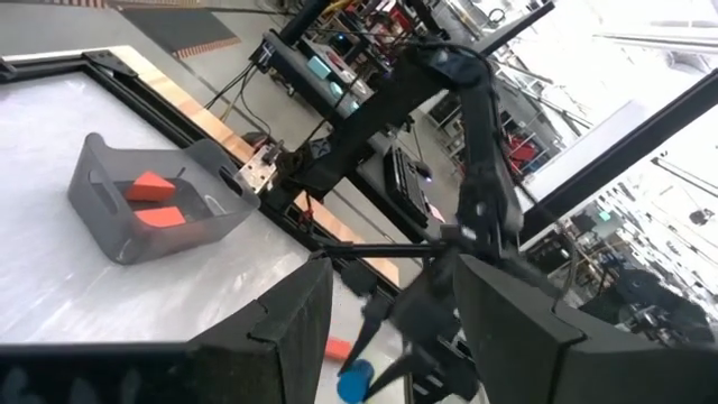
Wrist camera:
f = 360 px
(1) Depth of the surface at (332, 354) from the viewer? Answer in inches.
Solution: About 21.0 in.
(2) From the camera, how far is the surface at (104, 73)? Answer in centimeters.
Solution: About 58.0 cm.
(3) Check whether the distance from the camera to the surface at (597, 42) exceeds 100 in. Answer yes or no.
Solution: Yes.
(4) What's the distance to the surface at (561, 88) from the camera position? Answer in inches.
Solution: About 170.2 in.
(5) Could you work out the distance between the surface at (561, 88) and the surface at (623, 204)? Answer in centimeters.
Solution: About 154.7 cm.
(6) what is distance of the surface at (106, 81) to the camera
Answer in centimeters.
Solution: About 57.2 cm.
